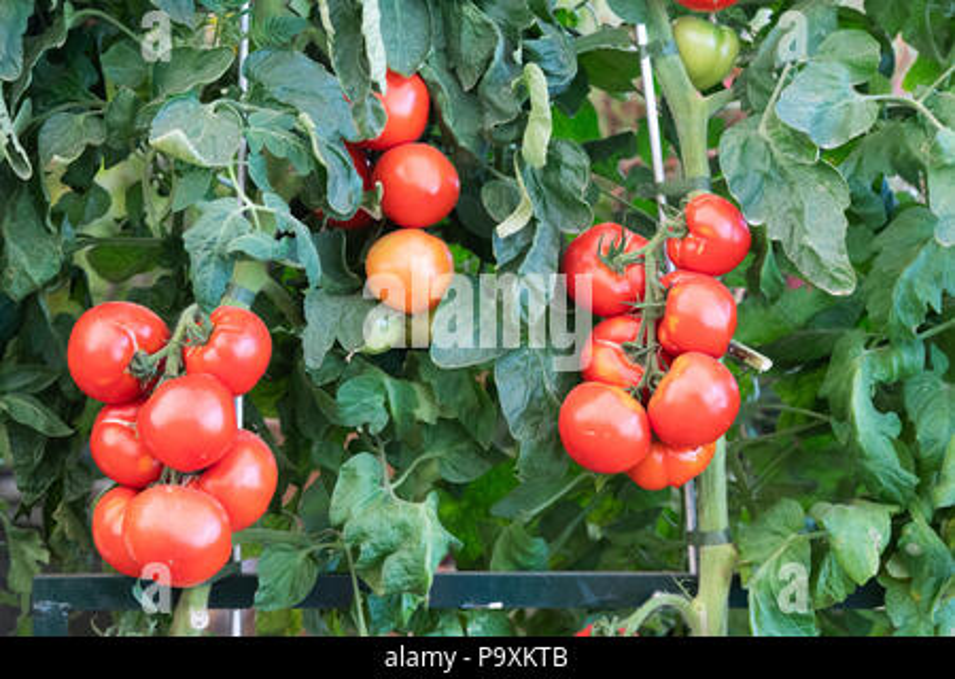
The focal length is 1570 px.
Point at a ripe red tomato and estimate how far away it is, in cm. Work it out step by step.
Position in the image: (179, 533)
Opposite edges: (130, 506), (226, 561)
Size in the image = √((226 − 130)² + (561 − 506)²) = 111 px
Real size ≈ 6.9 cm
Depth = focal length × real size / size in the image = 1570 × 6.9 / 111 = 97.6 cm
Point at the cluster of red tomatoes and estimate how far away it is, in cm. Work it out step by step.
Position in the image: (675, 351)
Opposite edges: (633, 478), (690, 198)
Size in the image = √((690 − 633)² + (478 − 198)²) = 286 px
Real size ≈ 19.5 cm
Depth = focal length × real size / size in the image = 1570 × 19.5 / 286 = 107.0 cm
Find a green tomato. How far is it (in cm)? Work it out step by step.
Position in the image: (705, 49)
Opposite edges: (688, 15), (720, 79)
Size in the image = √((720 − 688)² + (79 − 15)²) = 72 px
Real size ≈ 5.4 cm
Depth = focal length × real size / size in the image = 1570 × 5.4 / 72 = 117.8 cm
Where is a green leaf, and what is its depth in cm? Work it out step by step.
Position in the image: (790, 198)
Opposite edges: (739, 124), (852, 289)
Size in the image = √((852 − 739)² + (289 − 124)²) = 200 px
Real size ≈ 13.6 cm
Depth = focal length × real size / size in the image = 1570 × 13.6 / 200 = 106.8 cm
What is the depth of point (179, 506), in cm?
97.6
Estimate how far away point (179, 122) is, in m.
0.989
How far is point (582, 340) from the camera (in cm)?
111.4
